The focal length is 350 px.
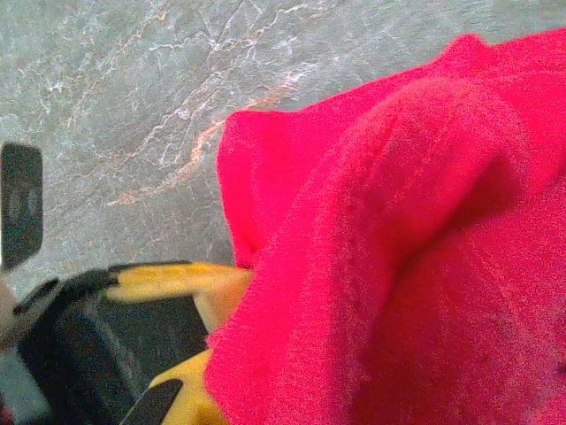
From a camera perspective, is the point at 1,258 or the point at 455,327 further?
the point at 1,258

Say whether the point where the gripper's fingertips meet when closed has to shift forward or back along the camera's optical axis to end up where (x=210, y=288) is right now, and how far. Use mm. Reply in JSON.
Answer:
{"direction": "forward", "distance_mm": 40}

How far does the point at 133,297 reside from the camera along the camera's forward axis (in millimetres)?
124

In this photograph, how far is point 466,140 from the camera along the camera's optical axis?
0.087 metres

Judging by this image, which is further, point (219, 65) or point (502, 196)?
point (219, 65)

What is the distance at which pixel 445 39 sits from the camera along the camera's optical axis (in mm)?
156

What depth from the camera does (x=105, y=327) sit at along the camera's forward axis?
0.113 m

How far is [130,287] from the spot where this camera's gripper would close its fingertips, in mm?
77

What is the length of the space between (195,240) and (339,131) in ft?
0.405

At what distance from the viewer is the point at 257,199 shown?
0.160 meters

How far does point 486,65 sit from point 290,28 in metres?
0.106

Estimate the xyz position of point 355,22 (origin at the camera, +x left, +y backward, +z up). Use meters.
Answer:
(-0.035, -0.174, 0.095)

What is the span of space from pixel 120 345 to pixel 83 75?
24.7 cm

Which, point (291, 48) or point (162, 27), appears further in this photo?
point (162, 27)

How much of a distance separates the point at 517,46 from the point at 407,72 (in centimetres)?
4.3

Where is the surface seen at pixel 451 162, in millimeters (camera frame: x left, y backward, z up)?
(-41, -87, 12)

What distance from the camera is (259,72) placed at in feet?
0.660

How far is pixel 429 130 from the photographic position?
3.36 inches

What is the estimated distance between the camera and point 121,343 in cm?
11.5

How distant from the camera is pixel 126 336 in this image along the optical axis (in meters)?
0.115

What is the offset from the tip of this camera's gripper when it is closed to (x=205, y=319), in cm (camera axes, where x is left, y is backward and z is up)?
(3.0, -3.2, -0.4)

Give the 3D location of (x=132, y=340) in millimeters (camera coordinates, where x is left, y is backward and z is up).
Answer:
(52, -116, -44)

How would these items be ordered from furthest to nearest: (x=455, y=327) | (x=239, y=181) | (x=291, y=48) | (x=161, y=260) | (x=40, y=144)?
(x=40, y=144), (x=161, y=260), (x=291, y=48), (x=239, y=181), (x=455, y=327)

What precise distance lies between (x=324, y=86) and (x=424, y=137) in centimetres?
11.1

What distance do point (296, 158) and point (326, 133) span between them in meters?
0.018

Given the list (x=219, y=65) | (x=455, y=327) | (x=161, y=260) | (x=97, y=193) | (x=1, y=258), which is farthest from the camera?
(x=97, y=193)

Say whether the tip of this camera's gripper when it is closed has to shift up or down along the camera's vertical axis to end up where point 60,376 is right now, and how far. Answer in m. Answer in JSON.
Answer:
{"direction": "down", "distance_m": 0.019}
